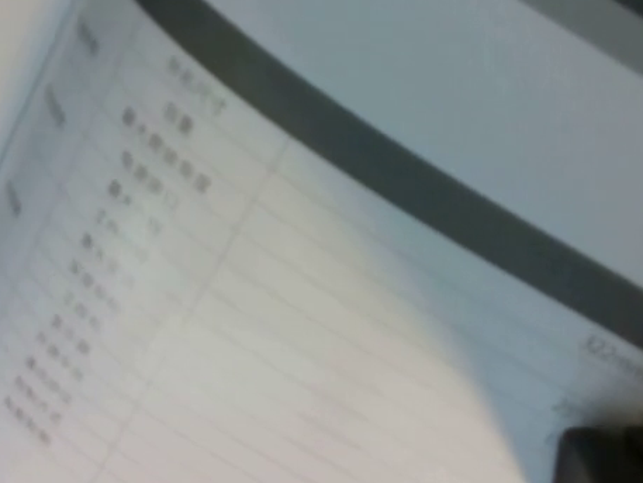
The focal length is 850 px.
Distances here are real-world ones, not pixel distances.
Tell me how far it is between the spot at (18, 4) and the spot at (611, 466). Tell me briefly.
Around 13 cm, point to point.
Give me the range from the camera to the spot at (611, 466). Answer in a sentence.
The camera is 10 cm from the spot at (611, 466).
How much distance separates the camera from the spot at (571, 444)? Answer in a sentence.
The spot at (571, 444) sits about 11 cm away.
What is the Euclidean distance between the spot at (571, 444) and the spot at (11, 30)? Tell me briefly.
About 12 cm apart.
